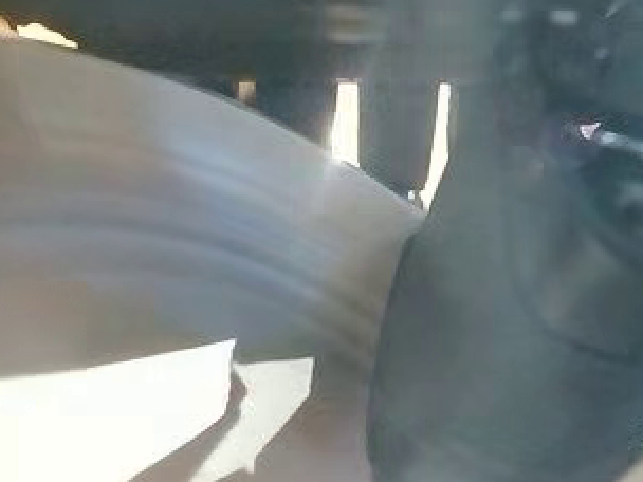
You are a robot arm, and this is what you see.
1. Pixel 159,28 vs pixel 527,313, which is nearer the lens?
pixel 527,313
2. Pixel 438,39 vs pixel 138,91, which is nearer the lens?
pixel 138,91
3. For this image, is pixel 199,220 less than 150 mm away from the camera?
yes
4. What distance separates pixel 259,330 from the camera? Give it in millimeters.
91
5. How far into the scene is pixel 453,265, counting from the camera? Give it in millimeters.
81
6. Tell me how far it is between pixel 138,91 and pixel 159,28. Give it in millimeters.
27
